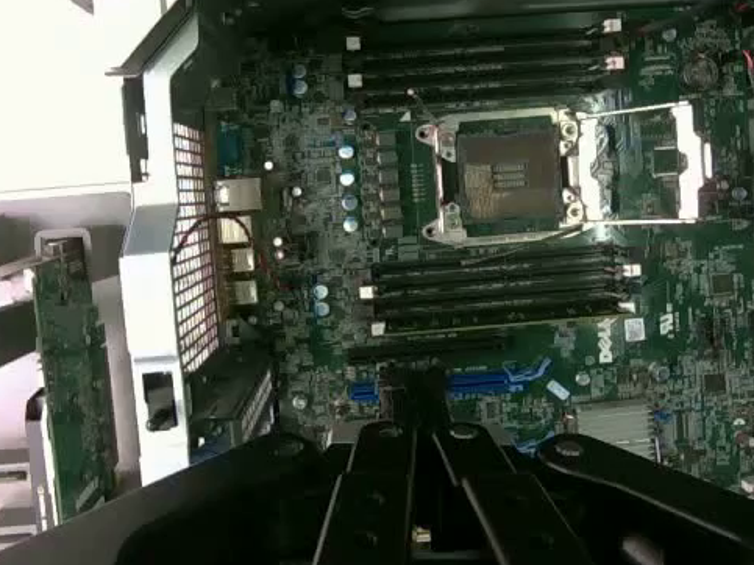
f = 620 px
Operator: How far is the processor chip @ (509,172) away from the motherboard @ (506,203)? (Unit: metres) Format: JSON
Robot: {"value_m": 0.018}
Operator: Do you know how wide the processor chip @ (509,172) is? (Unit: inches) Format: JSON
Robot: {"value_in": 2.2}
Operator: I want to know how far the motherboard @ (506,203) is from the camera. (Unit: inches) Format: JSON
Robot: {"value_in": 13.8}
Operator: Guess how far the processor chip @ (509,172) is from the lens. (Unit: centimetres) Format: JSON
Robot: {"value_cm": 34.9}
